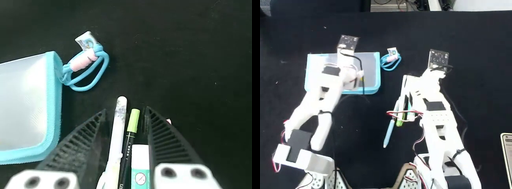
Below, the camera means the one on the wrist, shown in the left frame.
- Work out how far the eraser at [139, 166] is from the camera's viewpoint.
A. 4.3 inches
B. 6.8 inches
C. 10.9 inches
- B
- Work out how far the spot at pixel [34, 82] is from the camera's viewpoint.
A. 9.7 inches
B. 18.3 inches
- A
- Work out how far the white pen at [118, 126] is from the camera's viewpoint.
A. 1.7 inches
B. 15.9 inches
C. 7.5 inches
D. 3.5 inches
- C
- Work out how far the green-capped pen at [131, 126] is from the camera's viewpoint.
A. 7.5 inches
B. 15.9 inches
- A
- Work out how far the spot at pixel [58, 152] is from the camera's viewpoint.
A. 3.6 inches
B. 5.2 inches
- A
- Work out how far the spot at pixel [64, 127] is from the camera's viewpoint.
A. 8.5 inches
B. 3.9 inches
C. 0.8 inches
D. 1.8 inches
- A
